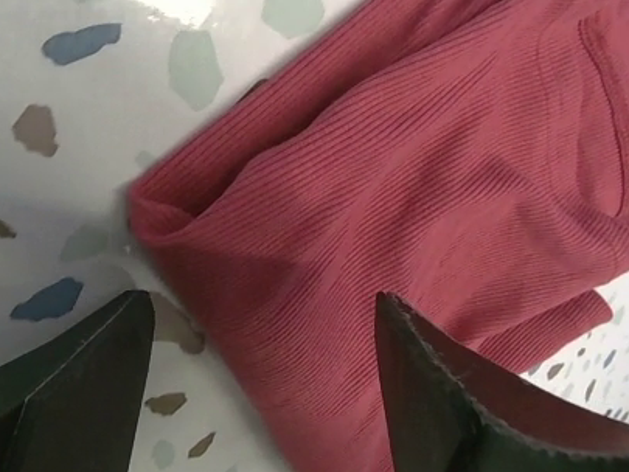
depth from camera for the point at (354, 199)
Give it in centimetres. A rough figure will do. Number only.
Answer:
16
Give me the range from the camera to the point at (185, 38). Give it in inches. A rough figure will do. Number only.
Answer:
5
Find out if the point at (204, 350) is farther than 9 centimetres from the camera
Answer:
yes
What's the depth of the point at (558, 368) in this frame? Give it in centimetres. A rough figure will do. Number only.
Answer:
37
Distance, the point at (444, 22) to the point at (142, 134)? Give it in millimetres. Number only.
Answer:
94
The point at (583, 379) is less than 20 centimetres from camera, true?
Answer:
no
